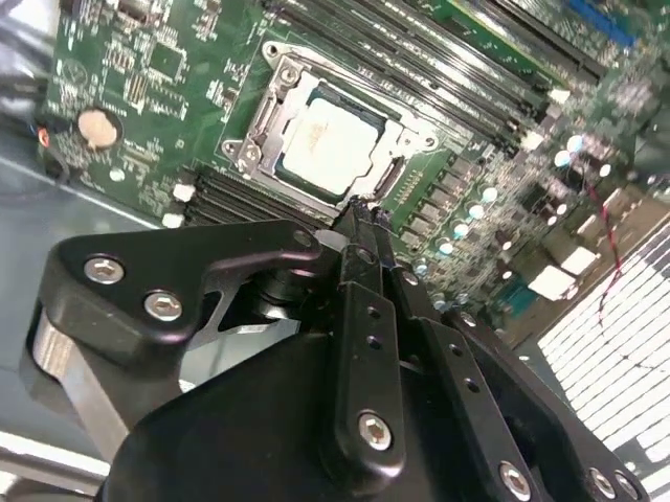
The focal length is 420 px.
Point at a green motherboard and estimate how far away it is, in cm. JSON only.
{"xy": [498, 93], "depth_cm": 20.8}
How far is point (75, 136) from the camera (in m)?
0.227
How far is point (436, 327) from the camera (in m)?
0.099
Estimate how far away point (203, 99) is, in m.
0.216
